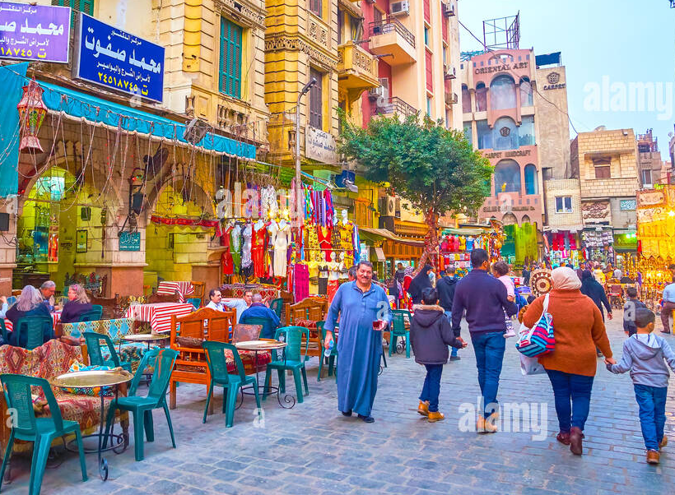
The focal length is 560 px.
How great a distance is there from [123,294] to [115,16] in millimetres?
7070

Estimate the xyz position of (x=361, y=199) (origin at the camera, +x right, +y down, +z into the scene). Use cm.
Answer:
(93, -204, 2409)

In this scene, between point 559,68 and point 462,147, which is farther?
point 559,68

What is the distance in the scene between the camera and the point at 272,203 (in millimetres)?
14935

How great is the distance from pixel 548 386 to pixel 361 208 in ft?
50.4

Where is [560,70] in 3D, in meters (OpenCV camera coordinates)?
(17.41, -14.15, 47.61)

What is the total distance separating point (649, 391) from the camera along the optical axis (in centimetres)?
578

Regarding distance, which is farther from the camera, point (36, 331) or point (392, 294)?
point (392, 294)

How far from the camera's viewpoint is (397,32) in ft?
89.9

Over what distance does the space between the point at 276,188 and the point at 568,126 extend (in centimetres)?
3794

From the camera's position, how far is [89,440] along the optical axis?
236 inches

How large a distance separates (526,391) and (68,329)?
714cm

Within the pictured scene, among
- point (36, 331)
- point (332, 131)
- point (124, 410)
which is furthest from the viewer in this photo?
point (332, 131)

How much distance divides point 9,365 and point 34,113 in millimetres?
5578

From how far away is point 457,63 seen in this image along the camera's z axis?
3794cm

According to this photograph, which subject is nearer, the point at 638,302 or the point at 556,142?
the point at 638,302

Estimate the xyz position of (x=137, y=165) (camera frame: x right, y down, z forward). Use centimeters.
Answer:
(-497, -203, 1337)

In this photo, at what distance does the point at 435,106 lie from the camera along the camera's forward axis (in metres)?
33.3

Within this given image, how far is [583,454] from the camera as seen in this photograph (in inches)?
234

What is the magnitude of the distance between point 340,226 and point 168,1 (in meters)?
7.86

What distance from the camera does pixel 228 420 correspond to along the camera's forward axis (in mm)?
6692

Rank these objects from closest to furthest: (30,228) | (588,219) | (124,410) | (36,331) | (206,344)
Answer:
(124,410) → (206,344) → (36,331) → (30,228) → (588,219)

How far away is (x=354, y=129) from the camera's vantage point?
73.4 ft
